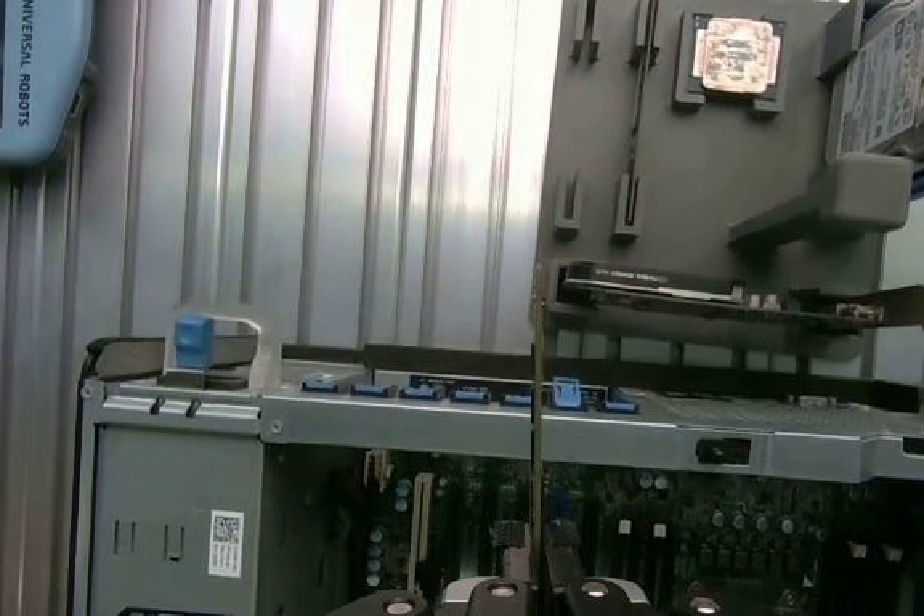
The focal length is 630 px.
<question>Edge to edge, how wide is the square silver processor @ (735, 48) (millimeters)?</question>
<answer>50</answer>
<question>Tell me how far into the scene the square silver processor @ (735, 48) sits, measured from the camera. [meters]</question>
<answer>0.374</answer>
